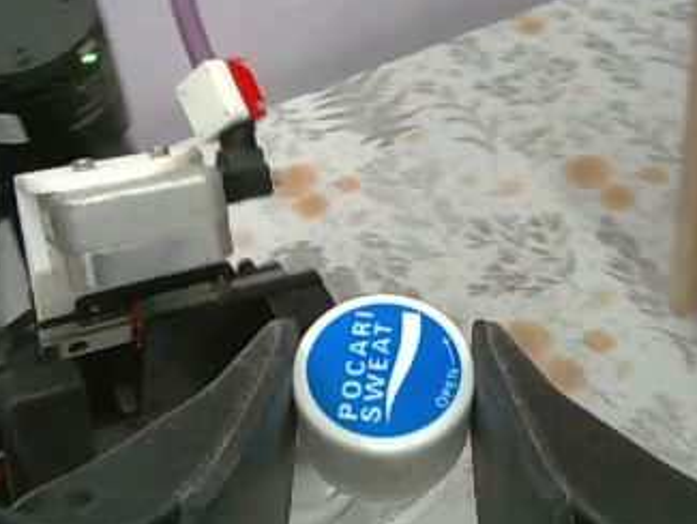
**Question:** How far back from the lens is pixel x=159, y=454?
**Answer:** It's about 8.9 cm away.

**Question:** Pixel x=492, y=153: less than 40 cm from camera? Return a boolean.
**Answer:** false

**Question:** How far back from the lens is pixel x=301, y=41?
**Answer:** 86.4 cm.

**Question:** Give me the depth of pixel x=434, y=1.
**Answer:** Its depth is about 87.9 cm.

**Question:** If you stretched a string from pixel x=434, y=1 straight to pixel x=492, y=153, how long would it be?
**Answer:** About 22.5 cm, straight-line.

